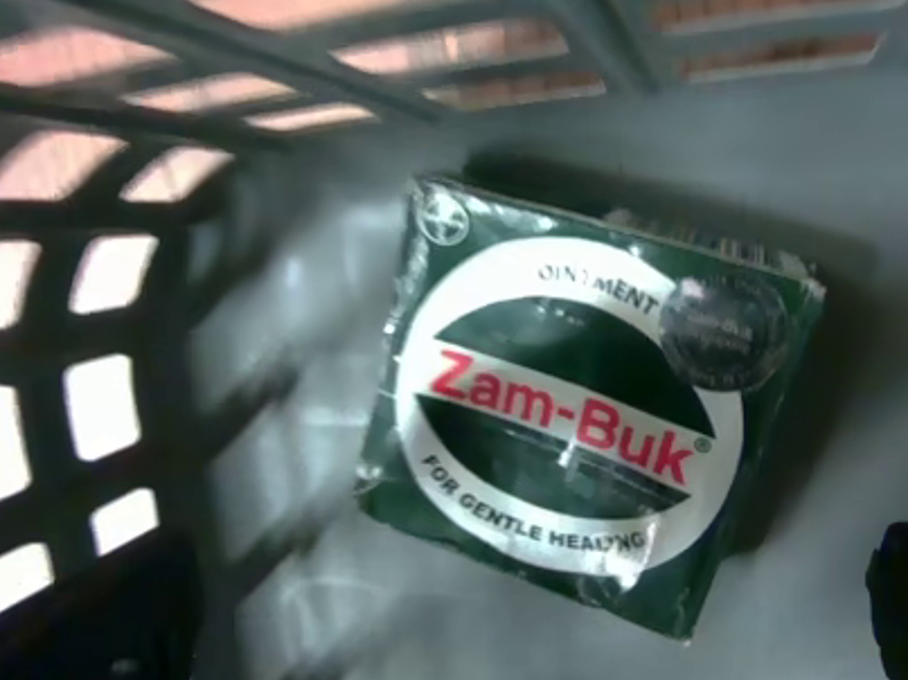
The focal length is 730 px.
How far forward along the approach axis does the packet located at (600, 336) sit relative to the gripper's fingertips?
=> 29 millimeters more.
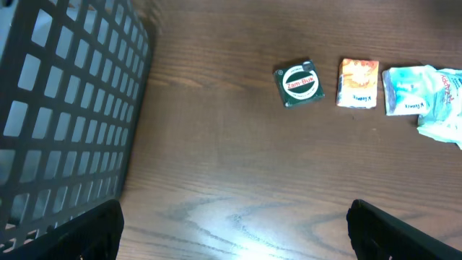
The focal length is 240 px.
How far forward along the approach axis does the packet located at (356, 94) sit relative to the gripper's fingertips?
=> 279 millimeters more.
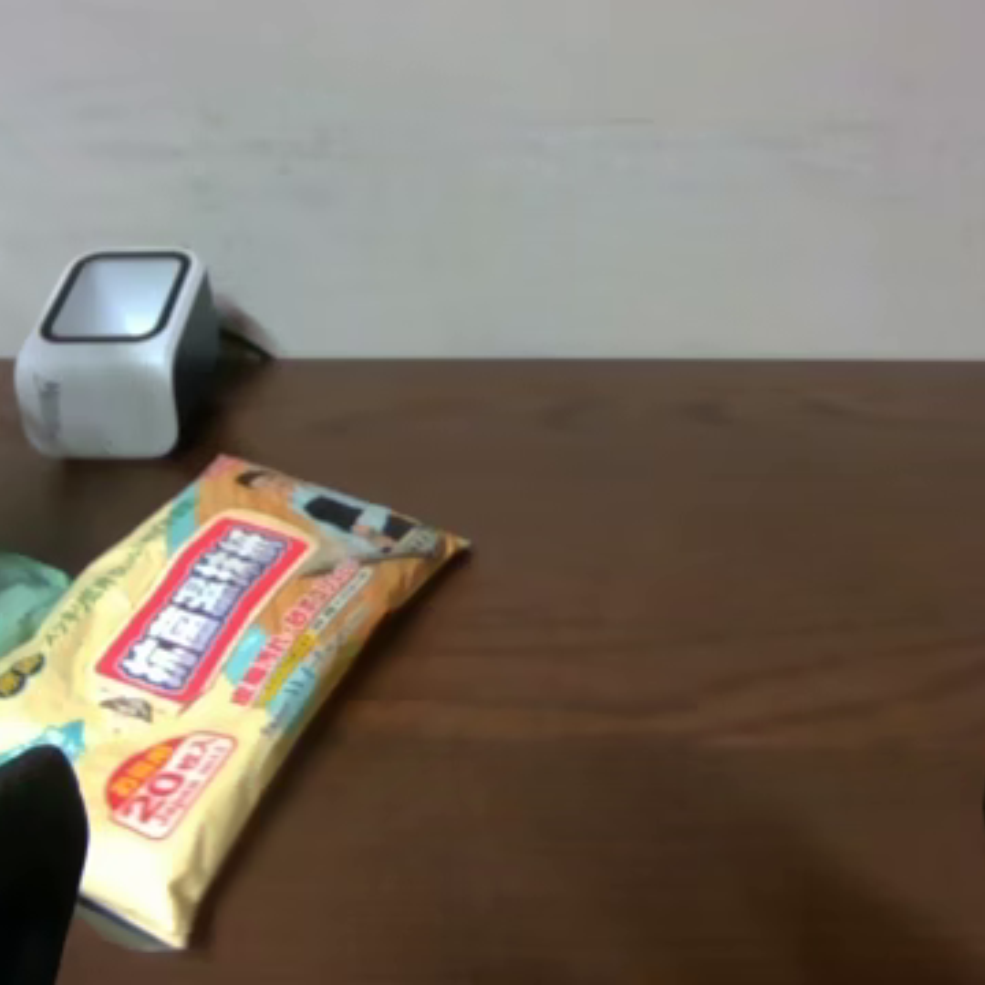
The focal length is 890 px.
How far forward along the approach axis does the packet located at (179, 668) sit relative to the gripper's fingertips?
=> 174 millimeters more.
